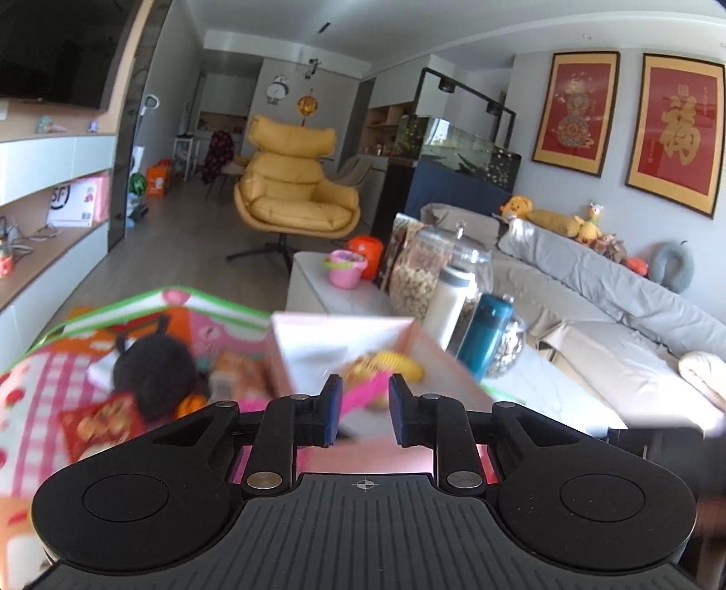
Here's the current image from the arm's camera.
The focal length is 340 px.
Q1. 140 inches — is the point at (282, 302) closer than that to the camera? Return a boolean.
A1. True

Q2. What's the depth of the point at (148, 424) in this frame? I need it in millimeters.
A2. 237

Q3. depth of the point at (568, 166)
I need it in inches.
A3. 78.6

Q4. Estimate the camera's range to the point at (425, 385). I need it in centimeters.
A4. 41.9

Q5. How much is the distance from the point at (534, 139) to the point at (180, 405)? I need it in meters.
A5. 2.868

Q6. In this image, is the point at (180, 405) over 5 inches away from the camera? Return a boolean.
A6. True

